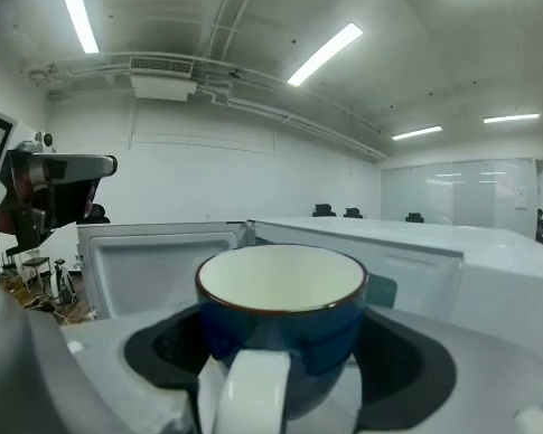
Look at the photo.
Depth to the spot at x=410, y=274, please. 0.10 m.
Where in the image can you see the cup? x=282, y=321
